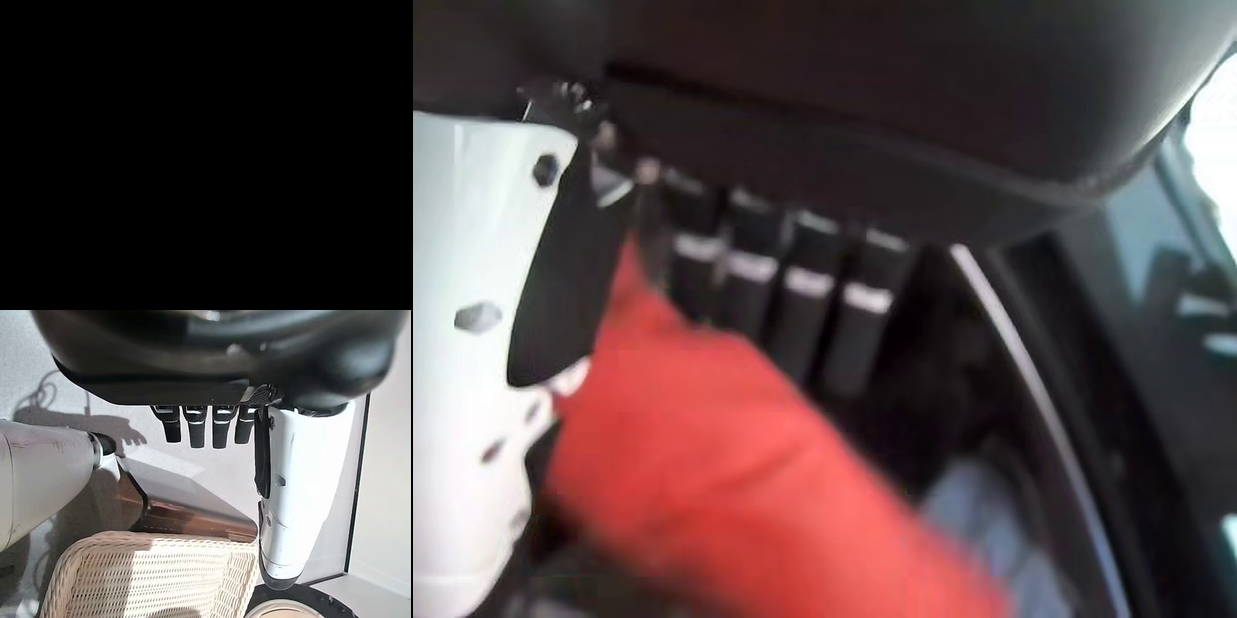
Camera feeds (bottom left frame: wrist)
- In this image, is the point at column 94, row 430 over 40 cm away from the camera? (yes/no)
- Yes
